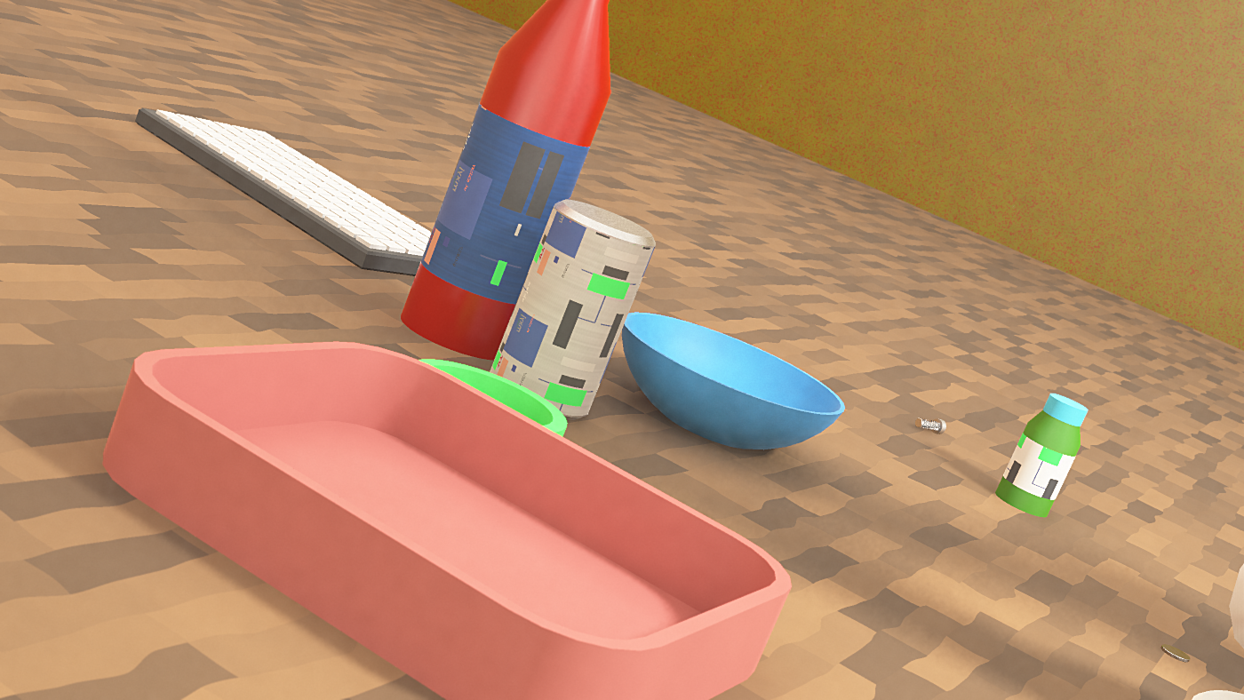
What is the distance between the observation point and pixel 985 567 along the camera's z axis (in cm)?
110.1

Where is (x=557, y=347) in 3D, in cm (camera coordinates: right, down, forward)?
(-3.8, -0.1, 102.9)

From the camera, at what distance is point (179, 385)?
2.492 ft

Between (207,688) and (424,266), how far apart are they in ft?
1.838

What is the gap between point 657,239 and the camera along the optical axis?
185.0 centimetres

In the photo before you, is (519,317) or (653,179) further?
(653,179)

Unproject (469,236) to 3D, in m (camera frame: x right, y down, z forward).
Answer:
(-0.096, -0.072, 1.090)

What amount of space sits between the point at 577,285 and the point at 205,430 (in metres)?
0.370

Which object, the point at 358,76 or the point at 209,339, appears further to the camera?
the point at 358,76

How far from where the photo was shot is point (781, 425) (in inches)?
43.45

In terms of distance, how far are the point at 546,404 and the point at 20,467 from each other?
1.146ft

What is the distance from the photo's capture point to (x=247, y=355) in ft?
2.598

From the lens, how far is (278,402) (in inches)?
32.68

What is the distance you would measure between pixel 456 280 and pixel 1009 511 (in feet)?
1.511

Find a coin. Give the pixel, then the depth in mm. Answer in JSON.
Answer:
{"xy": [1175, 653], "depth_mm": 1071}

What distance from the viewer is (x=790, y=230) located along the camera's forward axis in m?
2.367

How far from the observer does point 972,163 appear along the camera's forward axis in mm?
3489

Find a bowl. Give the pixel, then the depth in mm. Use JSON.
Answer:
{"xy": [720, 401], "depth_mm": 1090}

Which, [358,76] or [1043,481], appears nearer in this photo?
[1043,481]
